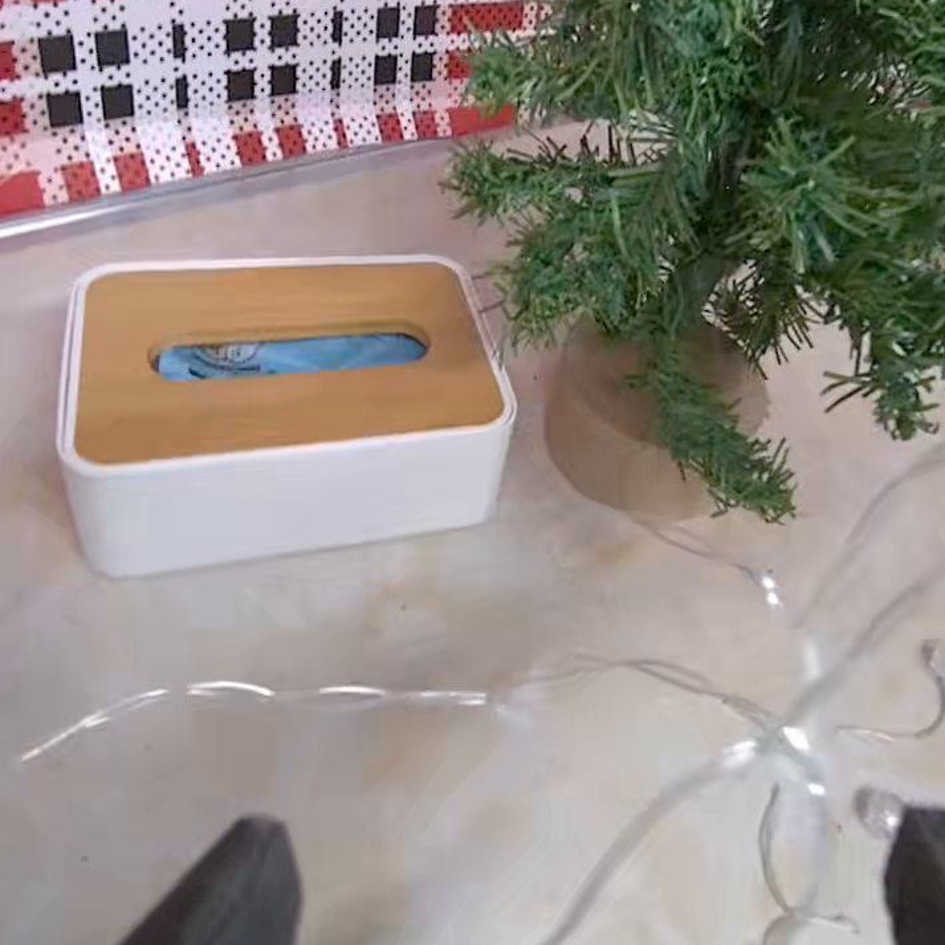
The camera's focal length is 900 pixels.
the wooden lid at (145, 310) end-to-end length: 17 cm
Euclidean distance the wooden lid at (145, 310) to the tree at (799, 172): 29 cm
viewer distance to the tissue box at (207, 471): 34 cm
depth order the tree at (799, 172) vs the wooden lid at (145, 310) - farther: The wooden lid
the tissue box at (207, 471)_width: 18 cm
